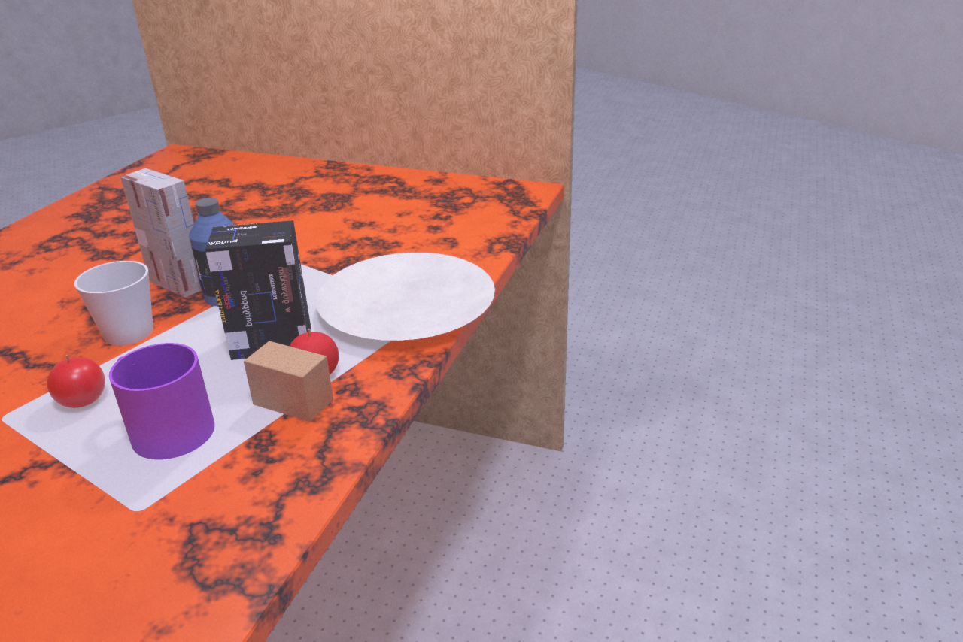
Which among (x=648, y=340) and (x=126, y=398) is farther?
(x=648, y=340)

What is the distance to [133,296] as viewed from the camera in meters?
1.028

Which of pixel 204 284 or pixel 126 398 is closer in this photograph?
pixel 126 398

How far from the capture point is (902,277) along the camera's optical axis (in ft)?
8.127

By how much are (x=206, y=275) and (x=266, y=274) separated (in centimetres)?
19.4

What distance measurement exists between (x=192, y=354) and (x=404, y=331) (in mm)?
283

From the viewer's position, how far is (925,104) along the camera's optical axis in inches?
133.96

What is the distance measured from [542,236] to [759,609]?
0.795 metres

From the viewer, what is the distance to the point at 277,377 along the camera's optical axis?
893mm

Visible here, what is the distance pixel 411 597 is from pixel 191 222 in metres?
0.797

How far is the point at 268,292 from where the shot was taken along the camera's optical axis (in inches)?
38.54

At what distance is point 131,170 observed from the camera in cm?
163.0

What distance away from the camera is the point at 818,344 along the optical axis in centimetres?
217.4

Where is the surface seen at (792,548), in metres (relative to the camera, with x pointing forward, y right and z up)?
(1.566, 0.608, -0.445)

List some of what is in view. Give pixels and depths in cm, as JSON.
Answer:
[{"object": "plate", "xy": [405, 296], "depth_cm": 114.1}, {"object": "mug", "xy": [165, 407], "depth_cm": 83.0}]

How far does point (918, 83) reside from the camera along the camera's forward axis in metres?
3.395

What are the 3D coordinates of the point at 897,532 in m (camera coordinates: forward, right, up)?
(1.593, 0.828, -0.421)

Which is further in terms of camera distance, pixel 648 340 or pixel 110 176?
pixel 648 340
